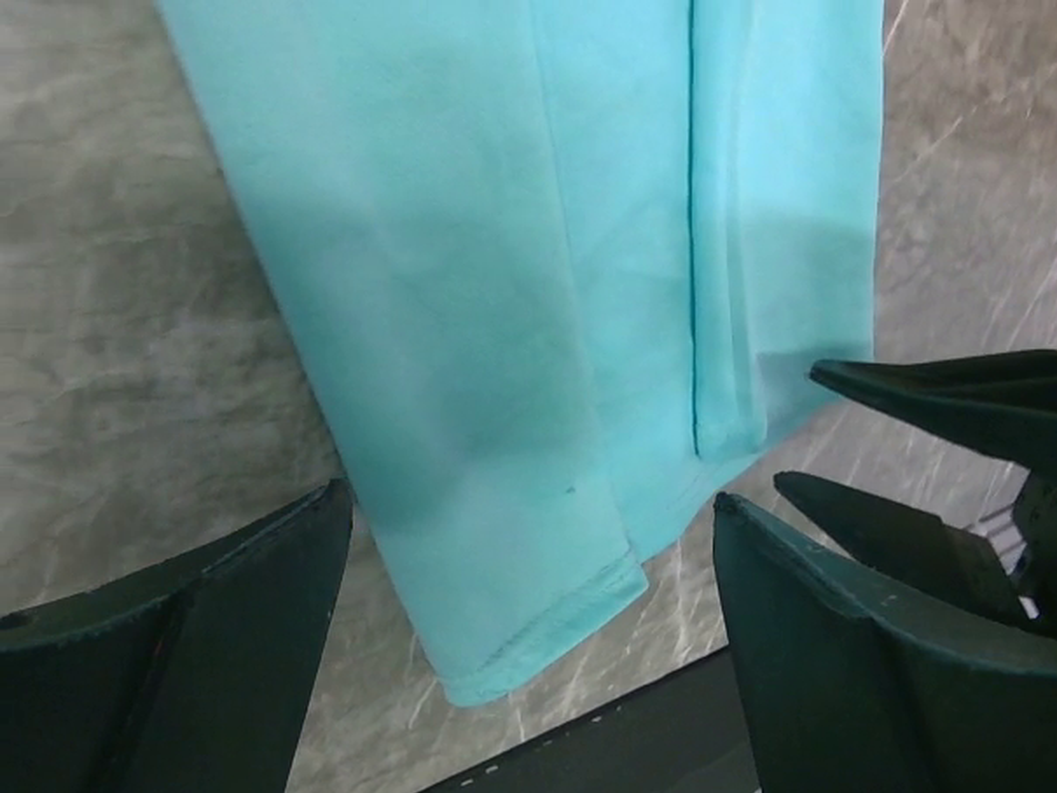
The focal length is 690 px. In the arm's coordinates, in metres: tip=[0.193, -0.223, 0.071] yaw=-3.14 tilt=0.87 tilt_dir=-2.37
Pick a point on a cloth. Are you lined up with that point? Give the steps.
Cloth: at (561, 234)
Where the gripper would land if lowered straight down: (403, 434)
Offset right in the image ≈ 0.055 m
Offset up in the image ≈ 0.053 m
Image right, in the arm's axes = (cos(yaw), sin(yaw)) = (cos(-3.14), sin(-3.14)) = (-1.000, -0.002)
Image up, in the arm's axes = (-sin(yaw), cos(yaw)) = (0.002, -1.000)
Move = offset right × image right + offset up × image up = 0.055 × (-1.000, -0.002) + 0.053 × (0.002, -1.000) = (-0.055, -0.053) m
Goal = tip + move = (0.193, -0.223) + (-0.055, -0.053) = (0.138, -0.276) m
Length of the move = √((-0.055)² + (-0.053)²) = 0.076 m
Lined up (within 0.02 m)? 0.076 ≥ 0.02, so no
